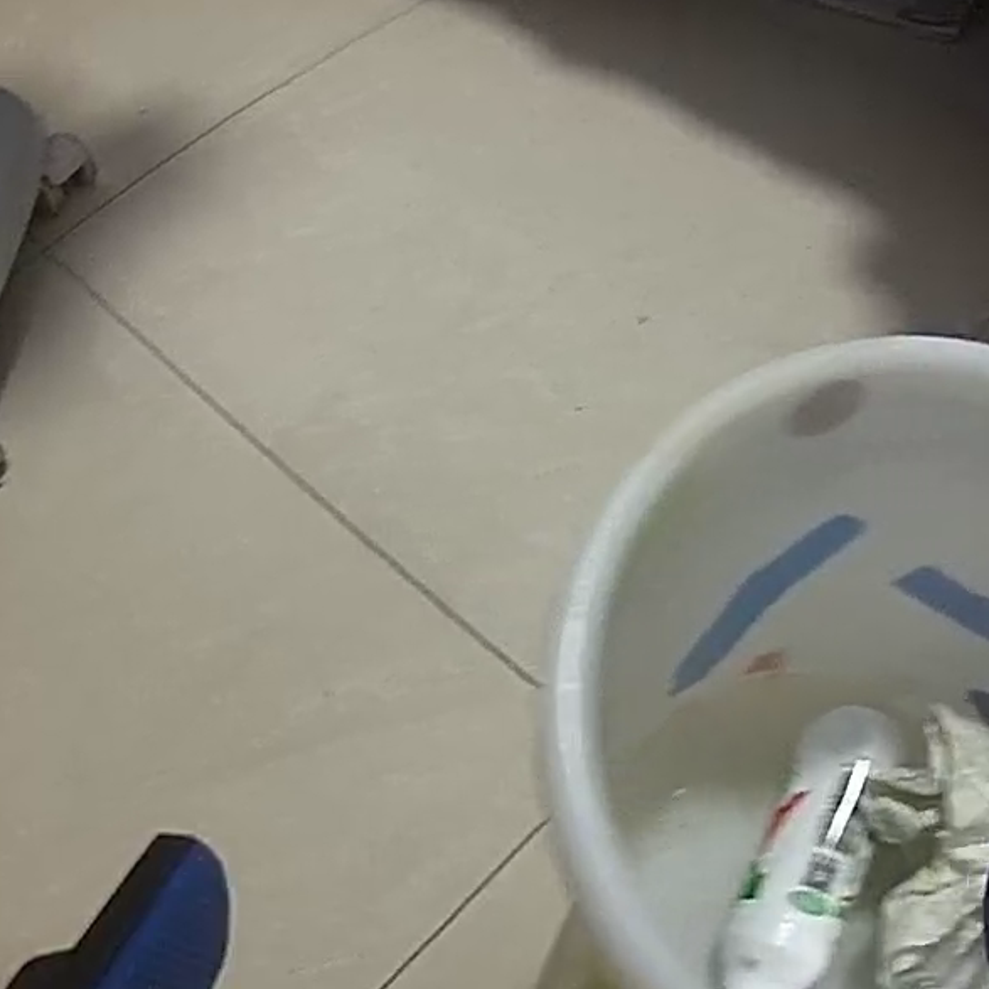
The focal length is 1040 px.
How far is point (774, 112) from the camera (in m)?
0.75
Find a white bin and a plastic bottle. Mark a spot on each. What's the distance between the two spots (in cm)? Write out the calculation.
White bin: at (902, 521), depth ≈ 29.9 cm
Plastic bottle: at (780, 939), depth ≈ 31.6 cm
Gap in the image plane ≈ 13.7 cm
Depth gap = 31.6 − 29.9 = 1.7 cm
Total distance = √(gap in the image plane² + depth gap²) = √(13.7² + 1.7²) = 13.8 cm
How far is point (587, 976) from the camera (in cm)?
34.7
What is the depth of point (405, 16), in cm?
83.1
